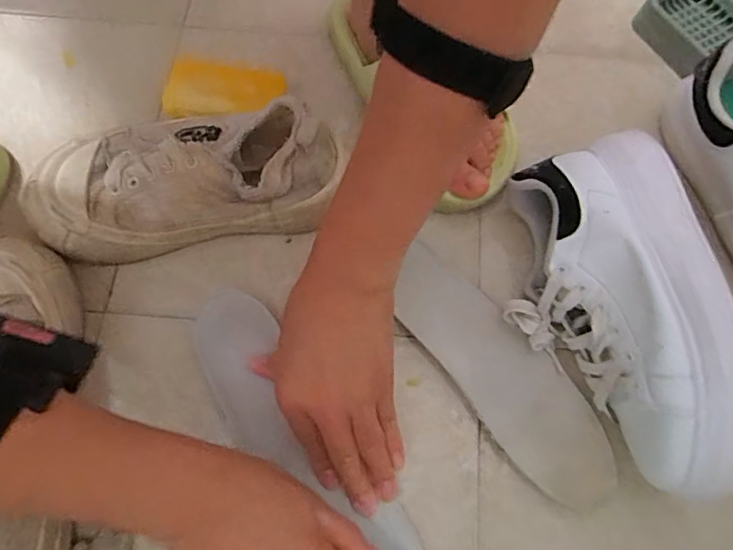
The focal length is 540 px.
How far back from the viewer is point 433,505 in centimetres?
39.6

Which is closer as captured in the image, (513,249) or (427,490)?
(427,490)

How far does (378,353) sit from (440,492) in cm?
12.9

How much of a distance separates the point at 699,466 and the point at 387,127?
0.268m

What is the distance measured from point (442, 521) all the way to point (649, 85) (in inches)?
16.92

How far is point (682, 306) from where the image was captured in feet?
1.136

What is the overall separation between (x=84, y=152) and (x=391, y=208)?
0.914 ft

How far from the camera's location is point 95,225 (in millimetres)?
406

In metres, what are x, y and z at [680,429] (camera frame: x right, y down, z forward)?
(0.189, 0.092, 0.330)

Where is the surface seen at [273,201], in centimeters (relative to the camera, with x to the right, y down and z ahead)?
(-7.0, -5.6, 41.1)

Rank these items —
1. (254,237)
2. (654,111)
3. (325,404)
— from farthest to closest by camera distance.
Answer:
(654,111) → (254,237) → (325,404)

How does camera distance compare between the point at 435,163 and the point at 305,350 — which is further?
the point at 305,350

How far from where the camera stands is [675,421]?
331 mm

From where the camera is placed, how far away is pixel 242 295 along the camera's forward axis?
16.68 inches

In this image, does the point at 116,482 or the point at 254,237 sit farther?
the point at 254,237

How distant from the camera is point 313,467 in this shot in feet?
1.273

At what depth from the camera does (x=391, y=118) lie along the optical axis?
264mm

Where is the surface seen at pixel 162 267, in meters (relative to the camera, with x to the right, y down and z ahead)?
(-0.165, -0.007, 0.441)

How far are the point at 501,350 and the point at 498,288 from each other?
52mm

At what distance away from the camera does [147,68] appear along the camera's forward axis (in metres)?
0.512

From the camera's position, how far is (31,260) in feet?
1.297

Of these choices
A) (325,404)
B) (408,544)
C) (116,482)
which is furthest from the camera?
(408,544)

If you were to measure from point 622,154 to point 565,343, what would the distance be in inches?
5.95
